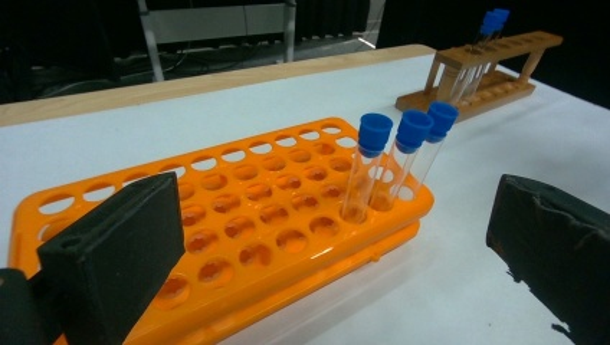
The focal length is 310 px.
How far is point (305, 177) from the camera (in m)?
0.228
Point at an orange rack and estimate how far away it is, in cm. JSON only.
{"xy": [272, 245], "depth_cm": 17.6}
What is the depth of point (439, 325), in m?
0.198
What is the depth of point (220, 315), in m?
0.156
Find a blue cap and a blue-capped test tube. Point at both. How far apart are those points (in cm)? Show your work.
Blue cap: pixel (416, 121), depth: about 16.5 cm
Blue-capped test tube: pixel (443, 112), depth: about 17.2 cm
Offset in the image plane: about 1.8 cm
Depth offset = 17.2 - 16.5 = 0.7 cm
Distance = sqrt(offset in the image plane^2 + depth offset^2) = sqrt(1.8^2 + 0.7^2) = 1.9 cm
